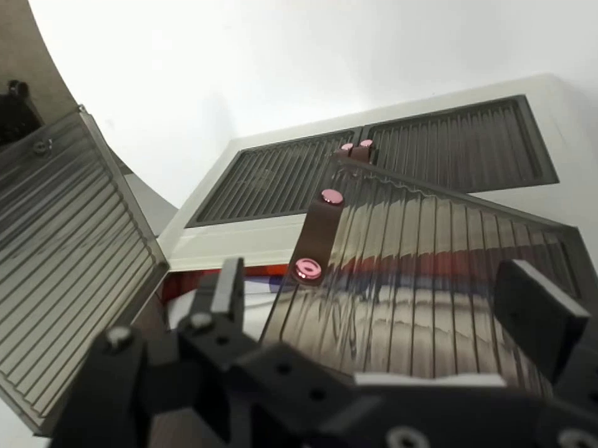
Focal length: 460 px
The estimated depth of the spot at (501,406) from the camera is 9.2 cm.
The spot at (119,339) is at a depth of 10.2 cm.
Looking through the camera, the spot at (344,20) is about 61.1 cm away.
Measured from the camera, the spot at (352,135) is 61.8 cm away.
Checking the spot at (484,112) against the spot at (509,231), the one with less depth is the spot at (509,231).
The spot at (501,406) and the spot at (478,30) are 59.2 cm apart.
